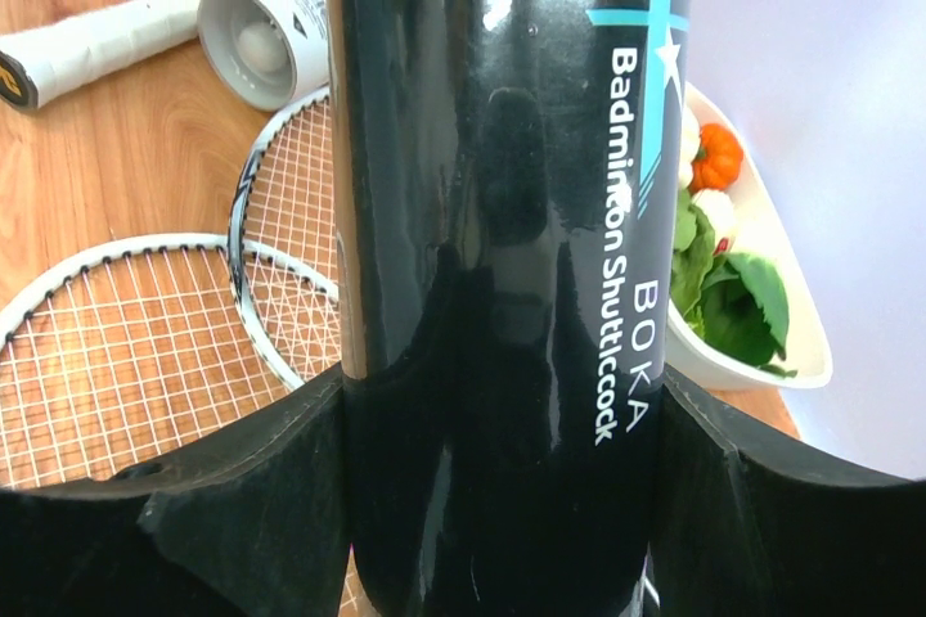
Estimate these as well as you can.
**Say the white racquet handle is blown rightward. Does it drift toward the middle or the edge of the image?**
The middle

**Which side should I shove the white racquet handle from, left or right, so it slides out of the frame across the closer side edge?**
Right

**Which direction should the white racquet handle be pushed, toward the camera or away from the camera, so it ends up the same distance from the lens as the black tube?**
Toward the camera

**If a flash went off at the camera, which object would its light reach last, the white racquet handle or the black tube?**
The white racquet handle

